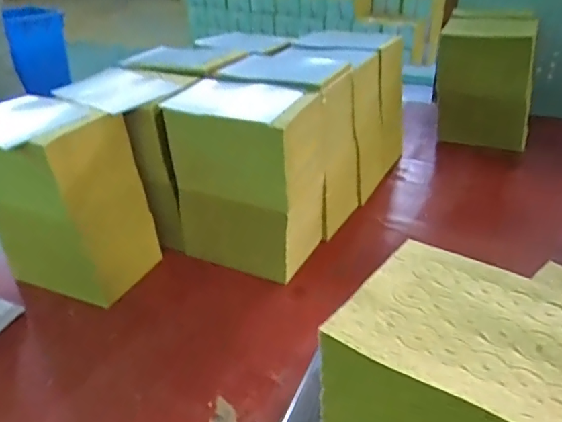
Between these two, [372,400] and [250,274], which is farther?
[250,274]

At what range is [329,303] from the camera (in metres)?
0.605

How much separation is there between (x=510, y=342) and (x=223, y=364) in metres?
0.342

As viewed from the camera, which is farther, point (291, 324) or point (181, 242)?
point (181, 242)

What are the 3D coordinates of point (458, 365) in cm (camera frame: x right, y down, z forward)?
(9.1, 7.9, 26.4)

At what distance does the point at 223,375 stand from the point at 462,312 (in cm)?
30.8

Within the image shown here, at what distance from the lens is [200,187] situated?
642mm

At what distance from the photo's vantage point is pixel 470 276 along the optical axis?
329 mm

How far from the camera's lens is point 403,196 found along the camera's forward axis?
32.64 inches

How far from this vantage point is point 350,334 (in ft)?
0.906

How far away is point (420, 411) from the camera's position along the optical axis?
25.9 cm

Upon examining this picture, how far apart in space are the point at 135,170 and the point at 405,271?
16.47 inches

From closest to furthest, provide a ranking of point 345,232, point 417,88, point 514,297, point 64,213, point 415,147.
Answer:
1. point 514,297
2. point 64,213
3. point 345,232
4. point 415,147
5. point 417,88

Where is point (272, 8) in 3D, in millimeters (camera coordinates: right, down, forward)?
(-38, -883, 2249)

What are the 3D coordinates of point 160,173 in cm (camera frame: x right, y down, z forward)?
(-15.4, -4.7, 65.4)

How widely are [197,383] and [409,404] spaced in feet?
1.028

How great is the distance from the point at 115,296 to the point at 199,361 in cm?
14.6

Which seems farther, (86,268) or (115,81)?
(115,81)

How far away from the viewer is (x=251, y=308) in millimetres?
637

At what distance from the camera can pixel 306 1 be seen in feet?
7.016

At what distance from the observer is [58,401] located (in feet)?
1.664

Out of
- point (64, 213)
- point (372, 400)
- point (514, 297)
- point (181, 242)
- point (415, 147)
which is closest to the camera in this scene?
point (372, 400)

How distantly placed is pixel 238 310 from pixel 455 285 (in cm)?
36.3
